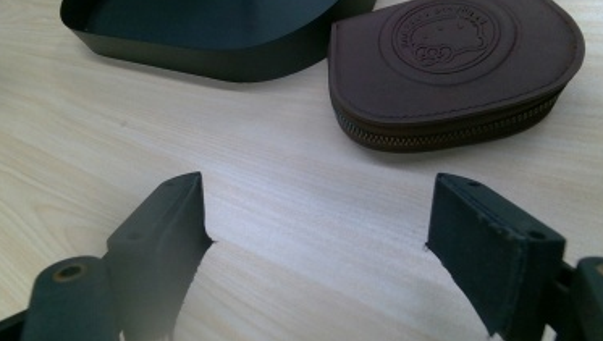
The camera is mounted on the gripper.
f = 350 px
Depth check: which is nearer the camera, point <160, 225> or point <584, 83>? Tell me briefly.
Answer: Should be point <160, 225>.
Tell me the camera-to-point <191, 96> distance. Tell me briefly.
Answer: 24 centimeters, roughly.
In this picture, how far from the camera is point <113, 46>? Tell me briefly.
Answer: I'd estimate 27 centimeters.
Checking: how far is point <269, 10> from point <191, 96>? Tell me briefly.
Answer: I'd say 9 centimeters.
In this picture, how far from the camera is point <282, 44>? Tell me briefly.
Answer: Its depth is about 20 centimeters.
